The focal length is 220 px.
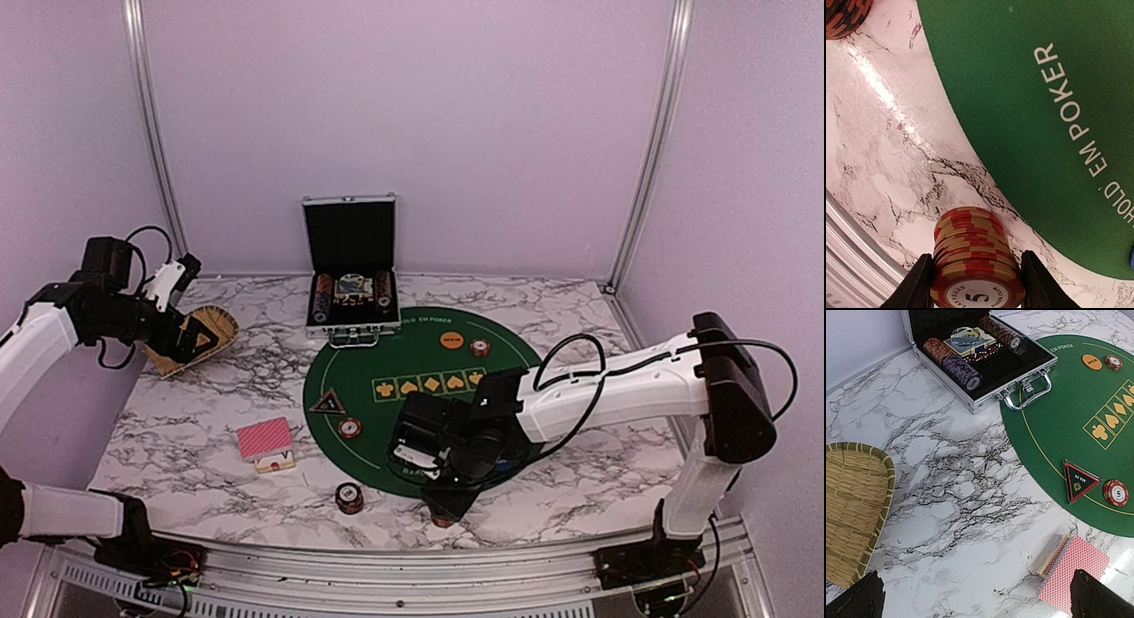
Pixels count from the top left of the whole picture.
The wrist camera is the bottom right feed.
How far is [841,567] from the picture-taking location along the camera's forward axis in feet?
0.797

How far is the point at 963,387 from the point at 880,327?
0.782ft

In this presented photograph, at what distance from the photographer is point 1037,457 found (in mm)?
335

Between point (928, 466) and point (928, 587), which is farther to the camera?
point (928, 466)

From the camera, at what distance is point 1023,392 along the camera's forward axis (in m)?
0.380

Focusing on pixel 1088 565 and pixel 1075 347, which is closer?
pixel 1088 565

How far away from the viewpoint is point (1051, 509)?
1.001 ft

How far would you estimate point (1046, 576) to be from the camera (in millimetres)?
253

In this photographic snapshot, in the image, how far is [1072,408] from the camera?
37.6cm

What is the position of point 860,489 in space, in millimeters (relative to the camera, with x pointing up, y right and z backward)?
(-37, -181, -305)

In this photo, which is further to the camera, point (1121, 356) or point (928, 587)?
point (1121, 356)

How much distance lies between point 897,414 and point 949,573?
0.273 m

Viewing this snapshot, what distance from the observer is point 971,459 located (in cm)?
33.5

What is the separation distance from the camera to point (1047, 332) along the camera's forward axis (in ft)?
1.562

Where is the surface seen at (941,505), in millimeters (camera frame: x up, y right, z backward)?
(-57, -54, -307)

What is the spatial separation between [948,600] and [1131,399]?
50.5 centimetres

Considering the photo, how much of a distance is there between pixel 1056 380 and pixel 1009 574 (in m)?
0.354

